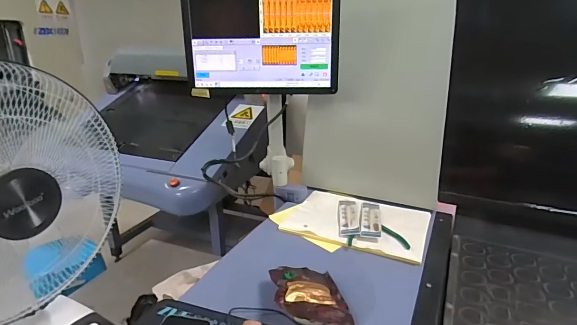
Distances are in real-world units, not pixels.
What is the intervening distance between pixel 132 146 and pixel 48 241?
0.947 meters

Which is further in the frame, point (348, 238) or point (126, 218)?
point (126, 218)

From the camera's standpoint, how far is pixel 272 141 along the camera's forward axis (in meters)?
0.991

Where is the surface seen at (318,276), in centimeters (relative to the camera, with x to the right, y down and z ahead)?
(5.5, 20.8, 65.2)

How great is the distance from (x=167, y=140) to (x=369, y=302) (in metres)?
1.486

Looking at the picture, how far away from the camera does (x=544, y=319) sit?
0.549 m

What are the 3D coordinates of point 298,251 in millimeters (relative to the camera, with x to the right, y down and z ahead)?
(21, 180, 724)

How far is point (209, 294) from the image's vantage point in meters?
0.586

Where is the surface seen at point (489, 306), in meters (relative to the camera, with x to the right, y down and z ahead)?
(0.326, 0.232, 0.576)

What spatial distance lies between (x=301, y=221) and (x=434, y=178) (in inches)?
13.66

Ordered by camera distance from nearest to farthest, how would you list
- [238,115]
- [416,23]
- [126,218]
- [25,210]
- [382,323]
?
[382,323]
[25,210]
[416,23]
[238,115]
[126,218]

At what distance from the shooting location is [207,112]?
187.0cm

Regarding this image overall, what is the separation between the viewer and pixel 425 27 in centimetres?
85.4

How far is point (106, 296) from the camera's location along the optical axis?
37.82 inches

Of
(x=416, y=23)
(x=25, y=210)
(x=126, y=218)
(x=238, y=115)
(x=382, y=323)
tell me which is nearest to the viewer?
(x=382, y=323)

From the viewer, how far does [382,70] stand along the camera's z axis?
0.919 meters

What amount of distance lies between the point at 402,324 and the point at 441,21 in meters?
0.675

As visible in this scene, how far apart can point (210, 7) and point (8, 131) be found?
48.3 centimetres

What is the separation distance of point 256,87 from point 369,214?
0.410 meters

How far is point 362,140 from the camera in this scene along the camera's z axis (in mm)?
972

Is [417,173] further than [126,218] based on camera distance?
No

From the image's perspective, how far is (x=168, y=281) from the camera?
1.018m

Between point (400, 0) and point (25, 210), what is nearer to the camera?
point (25, 210)
